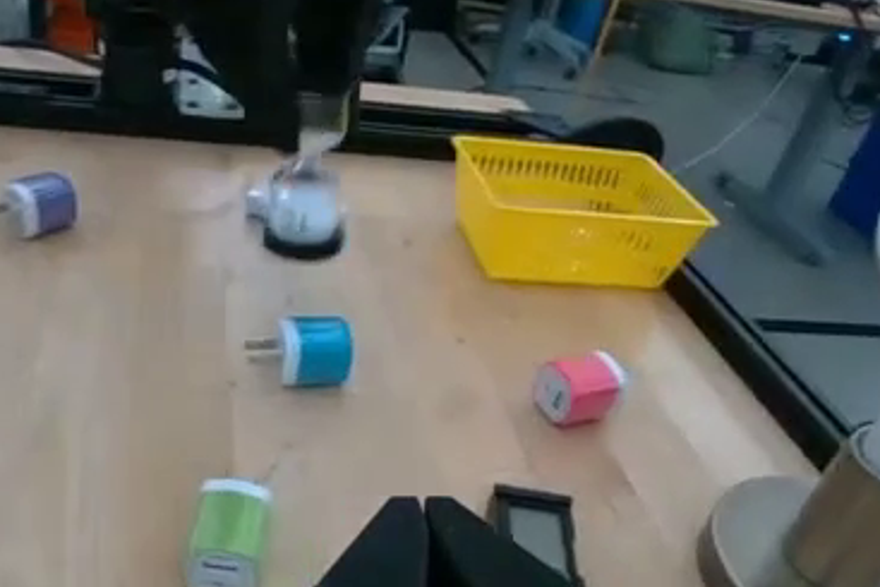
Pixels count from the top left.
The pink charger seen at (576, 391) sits 38 cm from the camera.
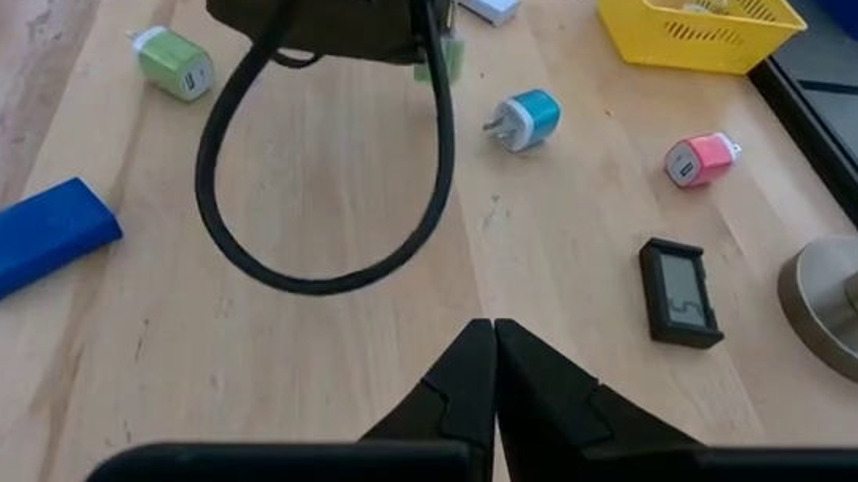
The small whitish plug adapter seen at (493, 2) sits 43 cm from the camera.
